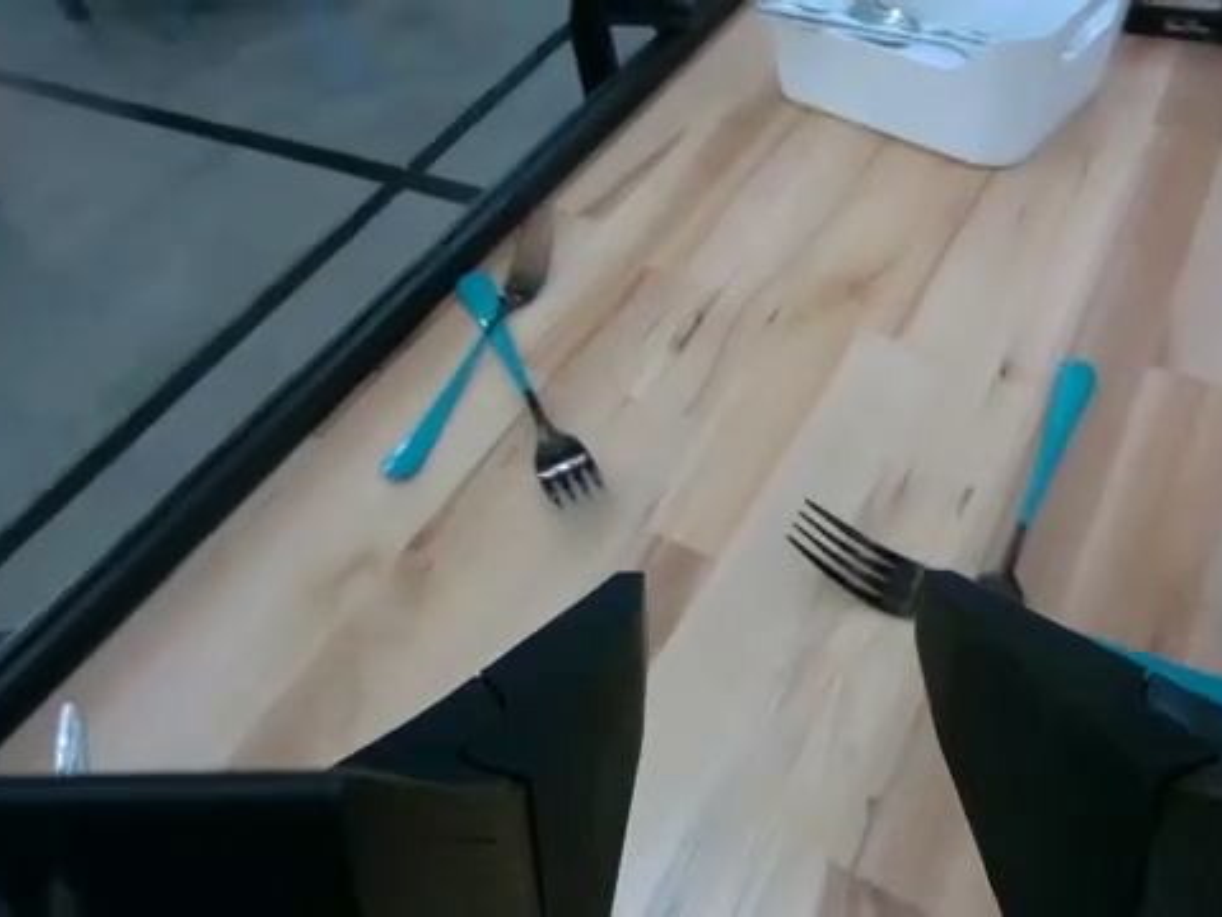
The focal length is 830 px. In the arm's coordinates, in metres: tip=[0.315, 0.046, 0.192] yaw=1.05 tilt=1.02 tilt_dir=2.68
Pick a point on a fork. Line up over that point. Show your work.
Fork: pixel (566, 469)
Spot straight below the gripper: (803, 912)
Error right in the picture: about -0.098 m
Error up in the picture: about 0.186 m
Picture right, in the arm's axes = (cos(yaw), sin(yaw)) = (cos(1.05), sin(1.05)) = (0.498, 0.867)
Picture up, in the arm's axes = (-sin(yaw), cos(yaw)) = (-0.867, 0.498)
Move = error right * picture right + error up * picture up = -0.098 * (0.498, 0.867) + 0.186 * (-0.867, 0.498) = (-0.210, 0.008) m
Target = tip + move = (0.315, 0.046) + (-0.210, 0.008) = (0.105, 0.054) m
Length of the move = sqrt((-0.210)^2 + 0.008^2) = 0.210 m
Already lined up (within 0.02 m)? 0.210 >= 0.02, so no
